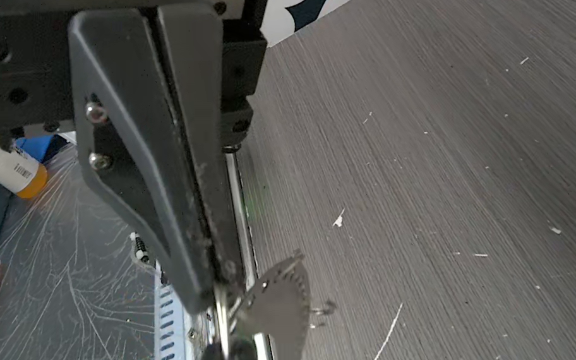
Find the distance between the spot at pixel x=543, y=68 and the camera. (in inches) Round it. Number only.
18
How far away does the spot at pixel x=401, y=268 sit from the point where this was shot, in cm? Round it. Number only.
41
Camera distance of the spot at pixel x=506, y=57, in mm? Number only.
476
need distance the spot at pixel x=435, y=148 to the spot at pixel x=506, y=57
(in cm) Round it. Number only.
12
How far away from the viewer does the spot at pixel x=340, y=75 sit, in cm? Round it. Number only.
56
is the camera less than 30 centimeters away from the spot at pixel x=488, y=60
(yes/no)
No.
